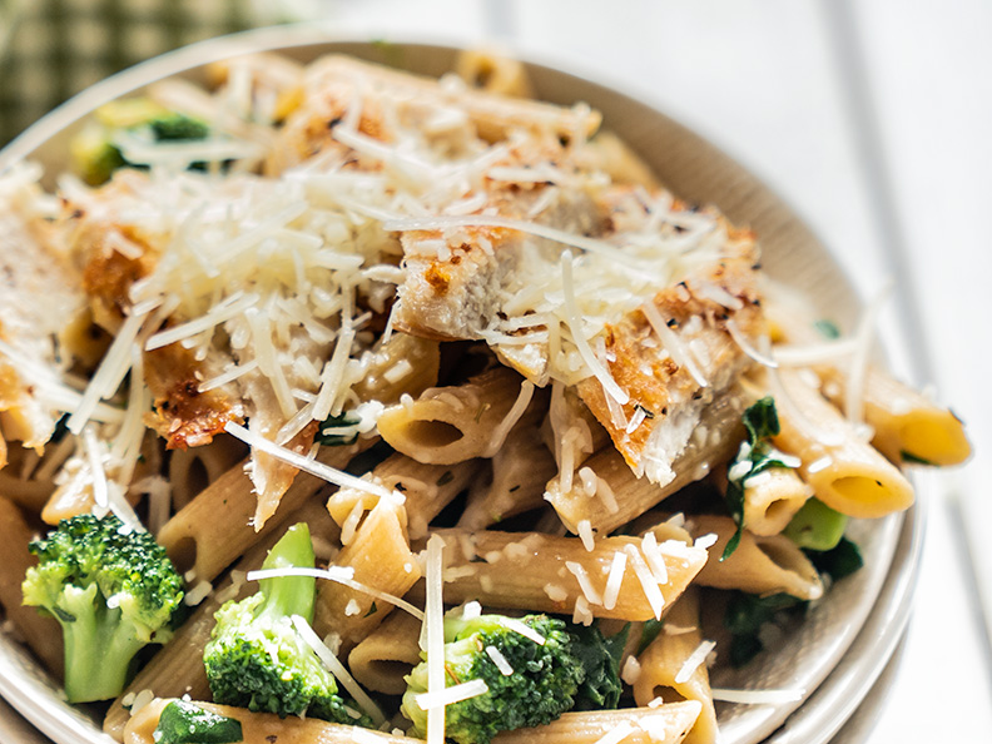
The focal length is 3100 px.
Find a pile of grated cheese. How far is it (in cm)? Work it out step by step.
Position in the image: (346, 267)
Edge pixels: (54, 214), (712, 261)
Apparent size = sqrt((712 - 54)^2 + (261 - 214)^2) = 660 px
Real size ≈ 9.2 cm
Distance = focal length * real size / apparent size = 3100 * 9.2 / 660 = 43.2 cm
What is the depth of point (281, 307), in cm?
42.7
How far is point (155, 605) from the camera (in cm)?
41.0
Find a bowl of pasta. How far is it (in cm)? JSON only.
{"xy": [402, 452], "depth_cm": 42.4}
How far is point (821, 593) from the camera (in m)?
0.421
